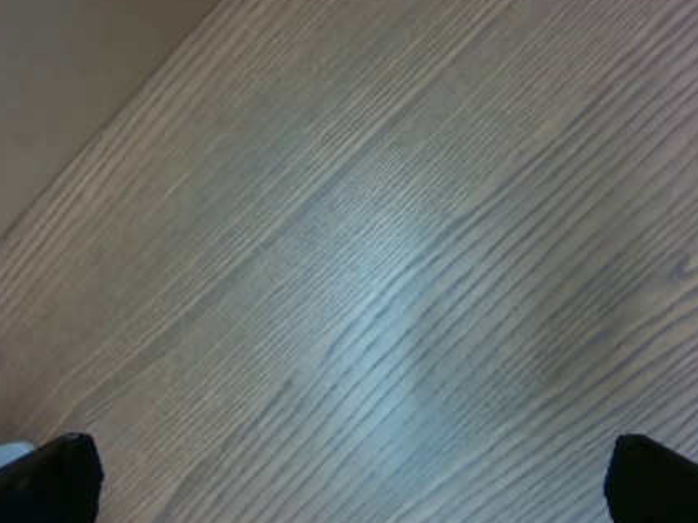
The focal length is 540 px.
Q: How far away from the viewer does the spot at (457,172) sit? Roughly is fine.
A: Depth: 373 mm.
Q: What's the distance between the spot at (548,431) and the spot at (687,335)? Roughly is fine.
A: That's roughly 105 mm.
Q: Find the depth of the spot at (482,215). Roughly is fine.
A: It's about 367 mm away.
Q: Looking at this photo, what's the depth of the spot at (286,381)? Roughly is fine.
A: That's 387 mm.
